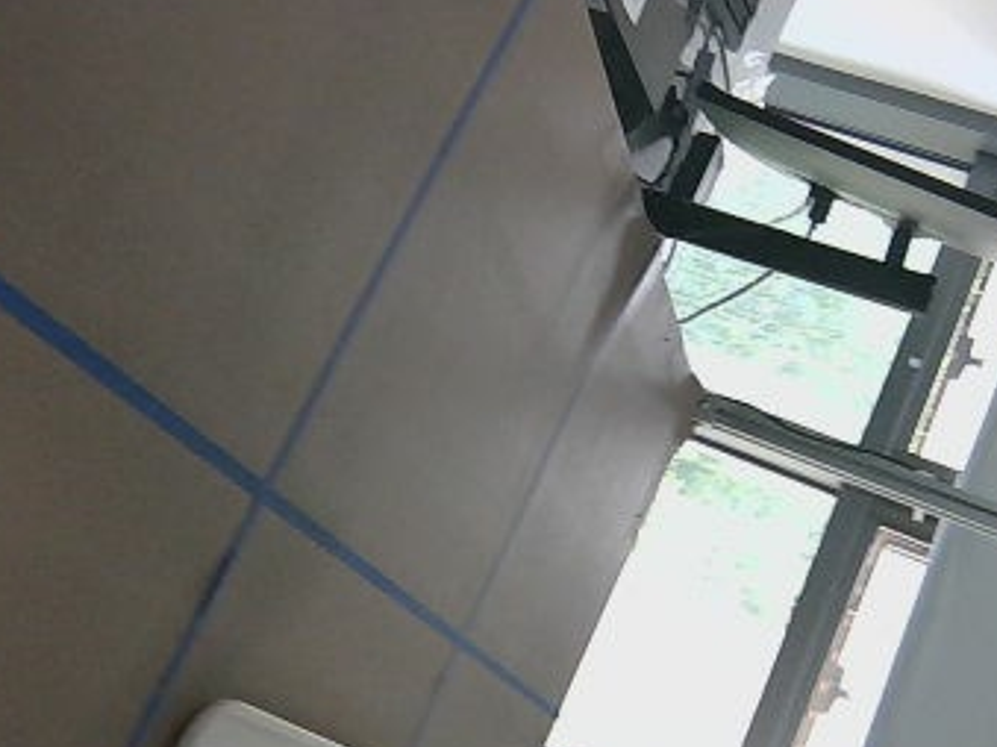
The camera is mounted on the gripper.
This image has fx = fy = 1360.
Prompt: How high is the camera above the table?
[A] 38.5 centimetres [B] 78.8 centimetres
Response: [A]

